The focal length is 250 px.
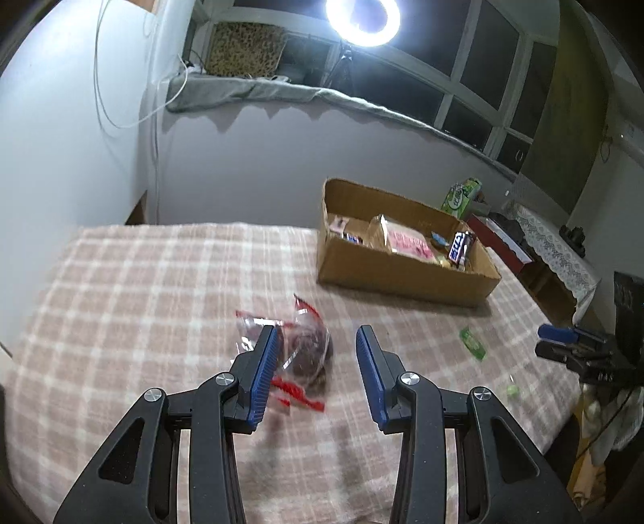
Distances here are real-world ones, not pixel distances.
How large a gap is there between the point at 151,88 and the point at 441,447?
0.770 m

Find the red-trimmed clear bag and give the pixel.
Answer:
[298, 343]

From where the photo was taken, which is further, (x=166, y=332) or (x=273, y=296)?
(x=273, y=296)

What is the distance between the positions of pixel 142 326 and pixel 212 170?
1.888ft

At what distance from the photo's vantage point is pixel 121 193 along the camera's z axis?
42.1 centimetres

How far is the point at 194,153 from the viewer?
57.5 centimetres

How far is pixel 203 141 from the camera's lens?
56.2 centimetres

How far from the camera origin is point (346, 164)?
0.726 metres

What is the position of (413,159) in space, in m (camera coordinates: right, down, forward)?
(0.337, -0.382, 0.767)

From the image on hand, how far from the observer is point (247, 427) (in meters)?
0.064

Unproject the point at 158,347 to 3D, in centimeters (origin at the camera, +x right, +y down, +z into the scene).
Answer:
(-13.4, 6.7, 17.0)

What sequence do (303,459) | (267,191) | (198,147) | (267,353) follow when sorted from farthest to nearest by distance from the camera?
(267,191) > (198,147) > (303,459) > (267,353)

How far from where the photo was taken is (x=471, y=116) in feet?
4.640

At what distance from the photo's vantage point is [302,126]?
2.015ft

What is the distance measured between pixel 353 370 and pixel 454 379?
11.6cm

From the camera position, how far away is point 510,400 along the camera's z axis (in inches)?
7.73

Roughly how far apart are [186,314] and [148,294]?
0.050 meters
